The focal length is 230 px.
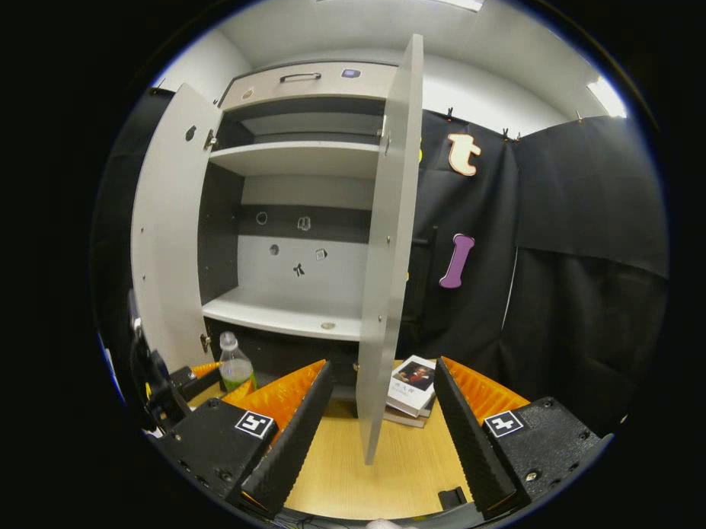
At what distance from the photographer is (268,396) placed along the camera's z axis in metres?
0.10

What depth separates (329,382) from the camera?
132 millimetres

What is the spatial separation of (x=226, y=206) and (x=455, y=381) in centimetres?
74.9

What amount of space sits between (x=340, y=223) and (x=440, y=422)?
774 millimetres

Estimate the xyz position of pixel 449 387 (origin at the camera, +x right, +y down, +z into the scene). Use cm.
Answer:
(5.1, 7.5, 9.9)

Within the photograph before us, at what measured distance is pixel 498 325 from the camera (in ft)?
3.41

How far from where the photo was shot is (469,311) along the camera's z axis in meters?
1.04

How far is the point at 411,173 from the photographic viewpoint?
0.21 m

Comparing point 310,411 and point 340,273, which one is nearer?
point 310,411

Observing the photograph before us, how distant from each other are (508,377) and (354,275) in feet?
3.48

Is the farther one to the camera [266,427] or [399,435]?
[399,435]

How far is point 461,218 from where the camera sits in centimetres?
95.9

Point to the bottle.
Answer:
[234,364]

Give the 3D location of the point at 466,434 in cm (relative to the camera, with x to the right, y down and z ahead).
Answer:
(4.7, 8.3, 6.2)

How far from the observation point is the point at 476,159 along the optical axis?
2.980 feet

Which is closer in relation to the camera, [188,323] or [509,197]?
[188,323]

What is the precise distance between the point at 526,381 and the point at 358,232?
1.15m

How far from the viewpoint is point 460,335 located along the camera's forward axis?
1.06 metres
